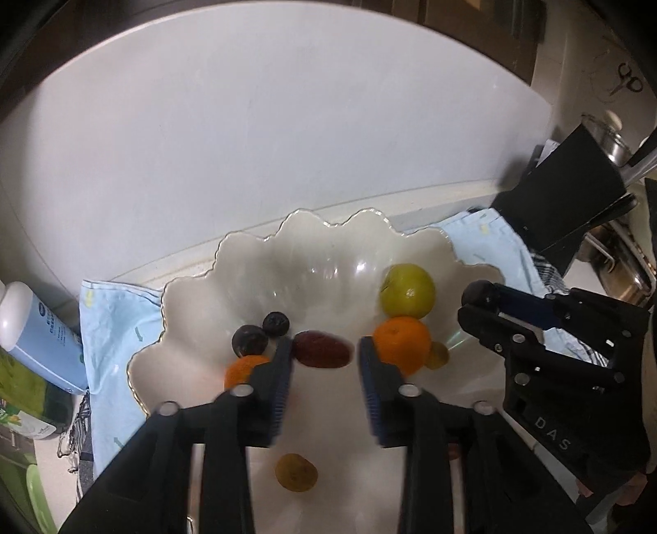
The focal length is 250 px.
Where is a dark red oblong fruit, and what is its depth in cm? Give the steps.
Location: (313, 347)
Edge pixels: (319, 367), (324, 332)
Size in pixels = √((324 − 319)² + (367 − 332)²) = 35 px
Physical size ≈ 1.7 cm
Distance = focal length × physical size ÷ size in pixels = 250 × 1.7 ÷ 35 = 12.1 cm
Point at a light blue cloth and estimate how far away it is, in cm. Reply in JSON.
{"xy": [119, 316], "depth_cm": 16.7}
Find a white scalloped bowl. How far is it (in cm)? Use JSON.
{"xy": [315, 271], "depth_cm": 22.0}
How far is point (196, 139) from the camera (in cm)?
13.4
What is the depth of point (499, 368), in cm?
15.6
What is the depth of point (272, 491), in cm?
11.8
